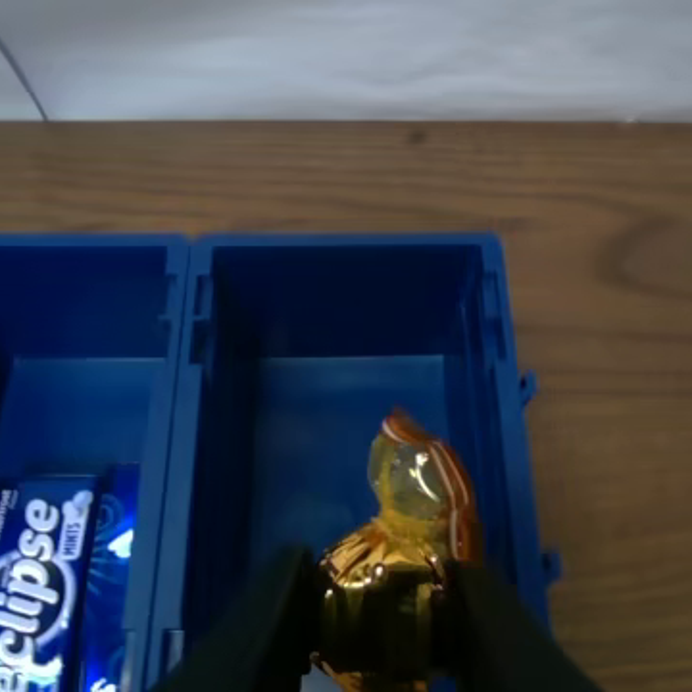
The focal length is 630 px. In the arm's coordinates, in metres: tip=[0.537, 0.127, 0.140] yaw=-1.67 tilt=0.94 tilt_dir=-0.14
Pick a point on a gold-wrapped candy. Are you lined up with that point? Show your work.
Gold-wrapped candy: pixel (410, 504)
Going straight down, the gripper lands at: (392, 545)
Gap right in the picture ~ 0.002 m
Gap up in the picture ~ 0.005 m
Picture right, in the arm's axes = (cos(yaw), sin(yaw)) = (cos(-1.67), sin(-1.67)) = (-0.099, -0.995)
Picture up, in the arm's axes = (-sin(yaw), cos(yaw)) = (0.995, -0.099)
Move = gap right * picture right + gap up * picture up = 0.002 * (-0.099, -0.995) + 0.005 * (0.995, -0.099) = (0.005, -0.002) m
Goal = tip + move = (0.537, 0.127) + (0.005, -0.002) = (0.542, 0.125) m
Distance to move = sqrt(0.005**2 + (-0.002)**2) = 0.005 m
Lined up (within 0.02 m)? 0.005 < 0.02, so yes
